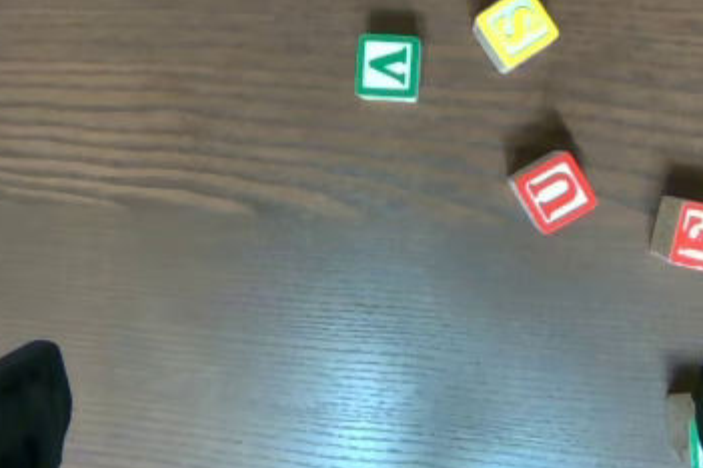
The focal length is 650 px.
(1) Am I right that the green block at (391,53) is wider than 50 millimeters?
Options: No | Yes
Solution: No
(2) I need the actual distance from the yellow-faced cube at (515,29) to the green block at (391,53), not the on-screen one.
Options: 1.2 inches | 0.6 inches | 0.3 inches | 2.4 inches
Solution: 2.4 inches
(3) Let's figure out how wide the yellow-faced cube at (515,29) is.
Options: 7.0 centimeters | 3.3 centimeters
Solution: 3.3 centimeters
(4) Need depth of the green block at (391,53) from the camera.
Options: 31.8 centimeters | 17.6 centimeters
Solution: 31.8 centimeters
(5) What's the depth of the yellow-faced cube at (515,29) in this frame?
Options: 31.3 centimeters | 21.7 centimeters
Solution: 31.3 centimeters
